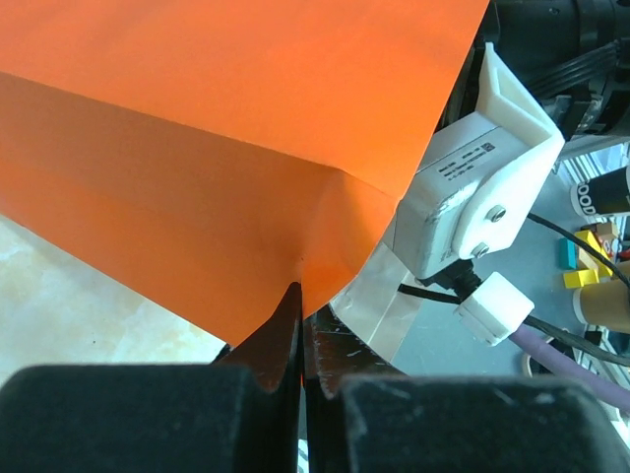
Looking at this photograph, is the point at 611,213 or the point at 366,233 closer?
the point at 366,233

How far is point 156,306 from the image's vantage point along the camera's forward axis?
31.3 centimetres

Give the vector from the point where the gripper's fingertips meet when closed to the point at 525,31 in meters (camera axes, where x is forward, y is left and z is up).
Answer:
(0.018, -0.086, 0.100)

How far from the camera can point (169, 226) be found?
15.4cm

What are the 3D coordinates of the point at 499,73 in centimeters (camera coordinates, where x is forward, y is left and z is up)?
(13.8, -6.0, 5.3)

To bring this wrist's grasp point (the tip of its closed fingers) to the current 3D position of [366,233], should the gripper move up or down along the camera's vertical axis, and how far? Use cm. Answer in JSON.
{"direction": "up", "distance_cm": 2.0}

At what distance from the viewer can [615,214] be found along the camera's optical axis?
77.4 centimetres

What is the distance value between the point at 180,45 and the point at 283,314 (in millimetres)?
87

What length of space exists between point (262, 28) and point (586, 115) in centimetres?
13.7

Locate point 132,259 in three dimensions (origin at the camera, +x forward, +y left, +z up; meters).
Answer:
(0.188, 0.082, -0.010)

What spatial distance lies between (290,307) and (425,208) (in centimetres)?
4.8

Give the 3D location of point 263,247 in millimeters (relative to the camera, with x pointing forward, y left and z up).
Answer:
(134, 16, -4)

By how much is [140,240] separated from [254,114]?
0.290ft

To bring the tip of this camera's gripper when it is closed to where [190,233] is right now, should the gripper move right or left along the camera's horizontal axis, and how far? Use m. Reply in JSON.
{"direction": "left", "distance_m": 0.040}

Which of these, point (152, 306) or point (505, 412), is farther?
point (152, 306)

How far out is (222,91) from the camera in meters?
0.119

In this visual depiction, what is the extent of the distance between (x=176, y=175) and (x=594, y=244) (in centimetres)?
83.6

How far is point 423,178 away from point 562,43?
0.096m

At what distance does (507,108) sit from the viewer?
0.130m

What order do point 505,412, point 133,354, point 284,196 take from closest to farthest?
point 505,412 < point 284,196 < point 133,354

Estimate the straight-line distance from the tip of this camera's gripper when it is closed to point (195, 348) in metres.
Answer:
0.210

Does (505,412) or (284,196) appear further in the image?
(284,196)

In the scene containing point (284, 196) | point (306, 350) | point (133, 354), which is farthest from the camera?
point (133, 354)

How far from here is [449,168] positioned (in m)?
0.126

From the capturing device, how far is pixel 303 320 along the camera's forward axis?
111 mm

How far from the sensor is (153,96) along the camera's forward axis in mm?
123

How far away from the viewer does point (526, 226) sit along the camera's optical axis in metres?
0.679
